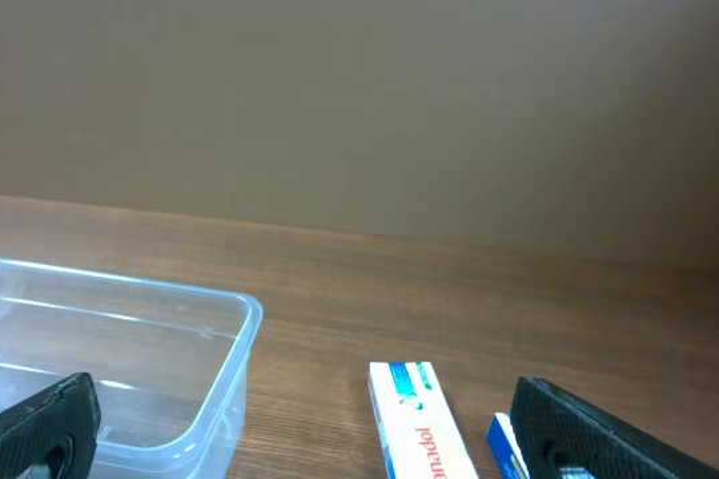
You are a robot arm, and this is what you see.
in the image, relative to the container at (11, 323), is the white box at (422, 445) left or right? Answer: right
Say whether the container at (11, 323) appears up or down from the white box at (422, 445) in the image. Answer: up
